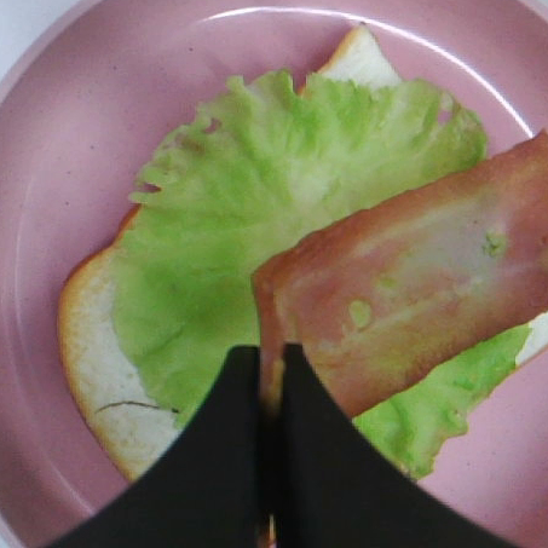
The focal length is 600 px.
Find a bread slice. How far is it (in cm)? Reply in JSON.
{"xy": [125, 420], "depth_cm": 16.5}
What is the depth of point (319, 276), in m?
0.127
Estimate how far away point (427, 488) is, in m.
0.189
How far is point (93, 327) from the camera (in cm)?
16.5
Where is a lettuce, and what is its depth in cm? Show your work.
Location: (270, 163)
Opposite edges: (116, 331), (391, 87)
Size in the image = √((391 − 116)² + (331 − 87)²) = 368 px
Real size ≈ 10.5 cm
Depth = focal length × real size / size in the image = 600 × 10.5 / 368 = 17.1 cm
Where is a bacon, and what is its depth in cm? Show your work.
Location: (386, 293)
Opposite edges: (378, 205), (453, 355)
Size in the image = √((453 − 378)² + (355 − 205)²) = 168 px
Real size ≈ 3.7 cm
Depth = focal length × real size / size in the image = 600 × 3.7 / 168 = 13.2 cm
